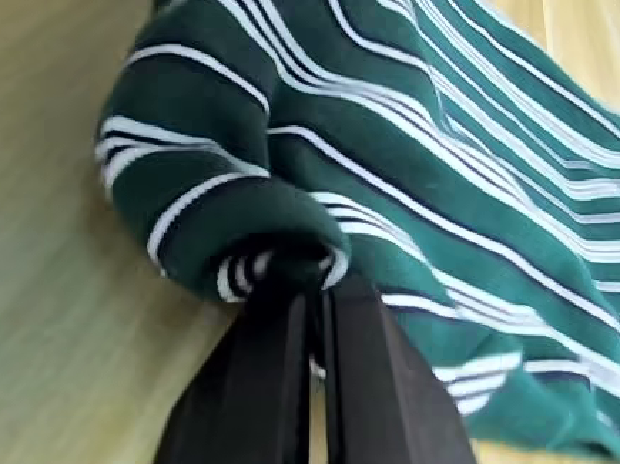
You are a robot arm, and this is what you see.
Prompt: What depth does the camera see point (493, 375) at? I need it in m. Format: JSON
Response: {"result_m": 0.129}

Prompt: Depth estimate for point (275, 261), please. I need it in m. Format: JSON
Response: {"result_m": 0.086}

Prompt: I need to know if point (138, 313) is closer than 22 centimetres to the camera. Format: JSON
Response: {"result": true}

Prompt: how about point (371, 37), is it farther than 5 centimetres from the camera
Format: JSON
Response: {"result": true}

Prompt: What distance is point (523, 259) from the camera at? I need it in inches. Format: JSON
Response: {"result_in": 6.1}

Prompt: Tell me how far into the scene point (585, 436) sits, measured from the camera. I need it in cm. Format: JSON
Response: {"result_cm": 14.8}

